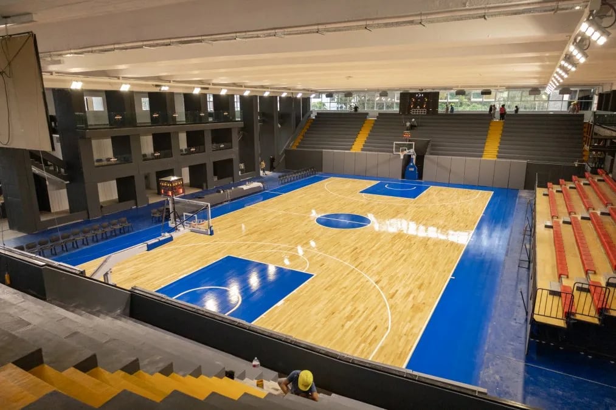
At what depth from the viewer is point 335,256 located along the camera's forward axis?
38.4 feet

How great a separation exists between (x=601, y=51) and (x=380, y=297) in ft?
21.1

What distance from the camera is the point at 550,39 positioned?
6.33 metres

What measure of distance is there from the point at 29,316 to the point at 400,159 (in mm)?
21923

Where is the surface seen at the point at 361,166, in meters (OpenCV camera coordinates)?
(3.47, -2.53, 25.70)

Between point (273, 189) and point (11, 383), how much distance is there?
18794 millimetres

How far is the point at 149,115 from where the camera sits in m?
18.1

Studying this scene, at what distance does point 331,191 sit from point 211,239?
8.91 metres

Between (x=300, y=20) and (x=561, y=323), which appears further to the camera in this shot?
(x=561, y=323)

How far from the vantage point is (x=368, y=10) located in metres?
4.79

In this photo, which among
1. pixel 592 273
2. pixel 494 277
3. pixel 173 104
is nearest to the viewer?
pixel 592 273

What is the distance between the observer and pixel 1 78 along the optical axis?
4938 mm

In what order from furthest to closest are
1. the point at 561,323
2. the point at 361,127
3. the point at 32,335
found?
1. the point at 361,127
2. the point at 561,323
3. the point at 32,335

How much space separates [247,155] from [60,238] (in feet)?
45.9

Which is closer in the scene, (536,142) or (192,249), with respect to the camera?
(192,249)

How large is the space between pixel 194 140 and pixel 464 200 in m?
14.4

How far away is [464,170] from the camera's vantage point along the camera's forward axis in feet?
74.9

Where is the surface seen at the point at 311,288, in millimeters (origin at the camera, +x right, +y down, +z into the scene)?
(74, 2031, 9656)

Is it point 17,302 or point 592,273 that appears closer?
point 17,302

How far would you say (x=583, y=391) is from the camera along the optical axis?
622cm

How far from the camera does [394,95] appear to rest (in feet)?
95.2

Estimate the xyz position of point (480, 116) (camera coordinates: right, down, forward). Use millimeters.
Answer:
(11357, -5799, 26047)

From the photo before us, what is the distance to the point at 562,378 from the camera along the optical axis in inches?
258
